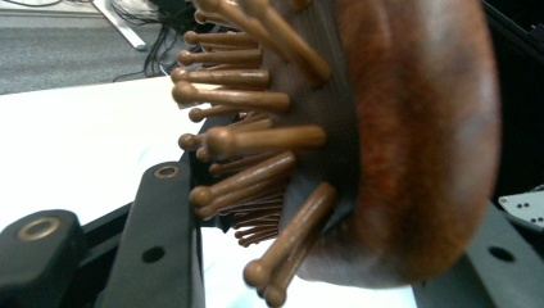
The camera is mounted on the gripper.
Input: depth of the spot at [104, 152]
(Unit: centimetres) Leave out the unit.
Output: 34
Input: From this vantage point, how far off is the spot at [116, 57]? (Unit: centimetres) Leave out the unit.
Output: 136
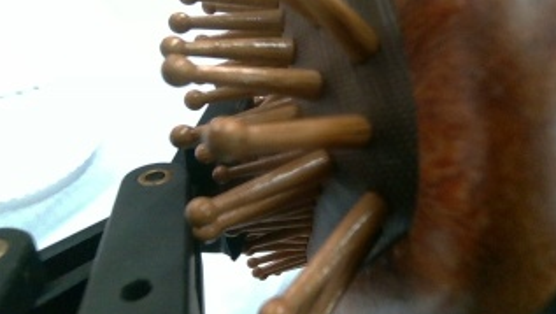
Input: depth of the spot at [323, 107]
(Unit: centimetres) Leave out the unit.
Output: 8
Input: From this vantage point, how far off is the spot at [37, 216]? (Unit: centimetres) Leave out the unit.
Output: 23
